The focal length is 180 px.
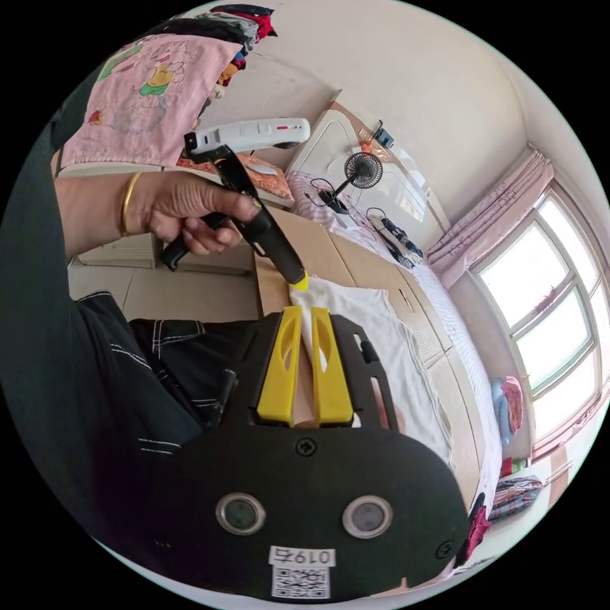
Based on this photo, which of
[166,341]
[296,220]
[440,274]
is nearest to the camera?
[166,341]

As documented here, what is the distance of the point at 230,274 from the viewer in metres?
1.228

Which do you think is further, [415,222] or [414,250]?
[415,222]

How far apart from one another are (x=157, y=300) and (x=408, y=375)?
1.254 metres

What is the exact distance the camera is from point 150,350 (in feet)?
0.683

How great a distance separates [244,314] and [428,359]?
41.68 inches

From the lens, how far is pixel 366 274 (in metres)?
0.667

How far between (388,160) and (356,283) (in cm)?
142.5

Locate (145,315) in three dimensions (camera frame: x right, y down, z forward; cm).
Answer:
(-89.7, 1.9, 75.5)

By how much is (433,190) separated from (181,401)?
2669 millimetres

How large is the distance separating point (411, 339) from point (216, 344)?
57.1 centimetres

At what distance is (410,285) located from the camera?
3.288 ft

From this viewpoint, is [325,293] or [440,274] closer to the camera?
[325,293]

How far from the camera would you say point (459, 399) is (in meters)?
0.622

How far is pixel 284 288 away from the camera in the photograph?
0.372 meters

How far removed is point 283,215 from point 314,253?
194mm

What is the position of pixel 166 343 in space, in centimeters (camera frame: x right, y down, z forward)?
(-22.6, 5.0, 23.4)

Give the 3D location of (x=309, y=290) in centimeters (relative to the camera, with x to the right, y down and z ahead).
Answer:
(0.3, -4.7, 38.4)

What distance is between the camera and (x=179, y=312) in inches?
35.05

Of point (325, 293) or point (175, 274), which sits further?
point (175, 274)

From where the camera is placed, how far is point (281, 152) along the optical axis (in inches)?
40.27

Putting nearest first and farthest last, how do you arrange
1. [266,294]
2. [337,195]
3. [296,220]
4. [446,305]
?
[266,294]
[296,220]
[337,195]
[446,305]

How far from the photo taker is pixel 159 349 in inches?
8.68
